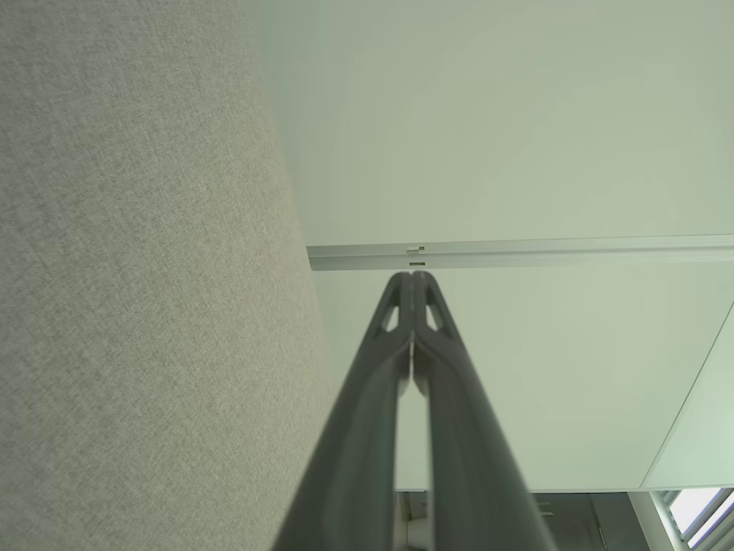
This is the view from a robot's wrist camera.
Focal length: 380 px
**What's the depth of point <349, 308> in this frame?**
90.6 cm.

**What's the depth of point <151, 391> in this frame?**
20.1 cm.

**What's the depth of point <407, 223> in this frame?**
75.6 cm.

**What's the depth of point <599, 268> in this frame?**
71.9 cm.

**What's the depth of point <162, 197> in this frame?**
20.7 cm.

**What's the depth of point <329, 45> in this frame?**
59.6 cm.

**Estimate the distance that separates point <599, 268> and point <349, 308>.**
Estimated: 55.9 cm.

